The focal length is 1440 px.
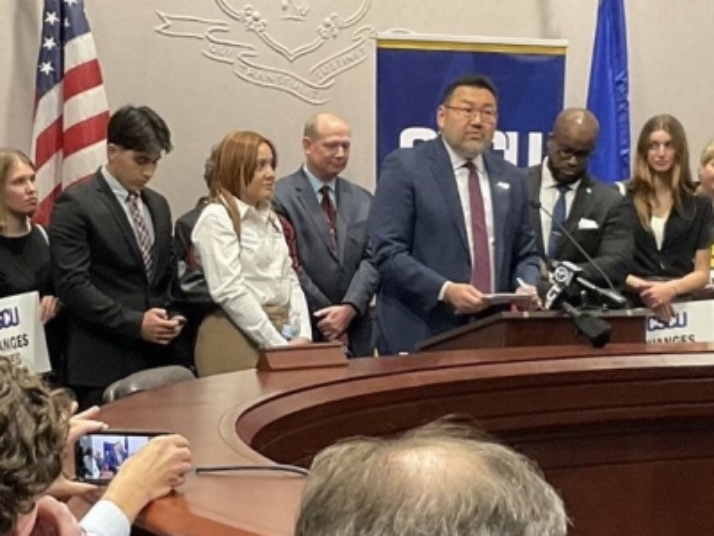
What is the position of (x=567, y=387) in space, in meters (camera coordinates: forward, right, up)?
(3.52, 0.51, -0.29)

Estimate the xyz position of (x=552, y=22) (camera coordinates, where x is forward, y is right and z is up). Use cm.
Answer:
(760, 102, 128)

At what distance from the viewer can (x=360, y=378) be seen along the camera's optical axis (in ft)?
11.0

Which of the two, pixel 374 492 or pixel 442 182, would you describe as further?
pixel 442 182

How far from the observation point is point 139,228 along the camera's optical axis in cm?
473

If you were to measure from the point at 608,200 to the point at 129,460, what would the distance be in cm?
332

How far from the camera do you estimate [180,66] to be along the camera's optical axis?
6.73 m

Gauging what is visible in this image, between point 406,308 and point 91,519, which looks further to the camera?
point 406,308

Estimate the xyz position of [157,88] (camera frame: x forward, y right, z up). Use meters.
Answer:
(6.70, -0.93, 0.84)

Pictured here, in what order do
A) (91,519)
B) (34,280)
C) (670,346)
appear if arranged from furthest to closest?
1. (34,280)
2. (670,346)
3. (91,519)

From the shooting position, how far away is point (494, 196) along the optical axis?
4539 millimetres

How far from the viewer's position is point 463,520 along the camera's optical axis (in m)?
1.18

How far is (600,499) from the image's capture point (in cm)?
357

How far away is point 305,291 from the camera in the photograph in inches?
209

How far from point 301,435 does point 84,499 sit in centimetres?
92

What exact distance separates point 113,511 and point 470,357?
1.77m

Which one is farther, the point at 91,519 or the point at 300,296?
the point at 300,296

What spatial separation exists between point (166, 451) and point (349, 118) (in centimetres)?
509

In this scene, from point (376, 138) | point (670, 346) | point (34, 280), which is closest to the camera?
point (670, 346)

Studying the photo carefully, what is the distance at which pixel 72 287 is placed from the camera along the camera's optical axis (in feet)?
15.0

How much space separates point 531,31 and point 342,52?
1084mm

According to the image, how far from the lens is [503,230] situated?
4565 millimetres

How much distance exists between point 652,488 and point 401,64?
11.3 feet
